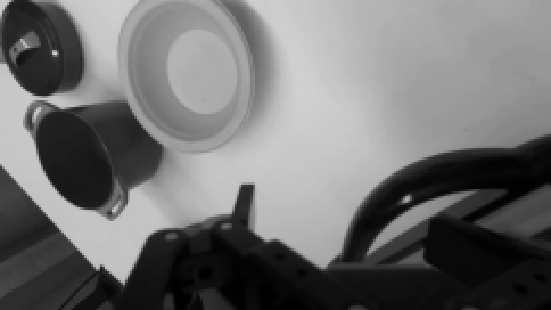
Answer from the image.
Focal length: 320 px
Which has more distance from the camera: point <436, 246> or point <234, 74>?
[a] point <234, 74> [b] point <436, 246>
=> [a]
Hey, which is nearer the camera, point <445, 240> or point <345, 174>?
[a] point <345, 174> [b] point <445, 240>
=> [b]
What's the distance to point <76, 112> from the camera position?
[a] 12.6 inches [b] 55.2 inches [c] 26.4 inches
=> [a]
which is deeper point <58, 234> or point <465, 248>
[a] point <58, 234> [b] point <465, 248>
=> [a]
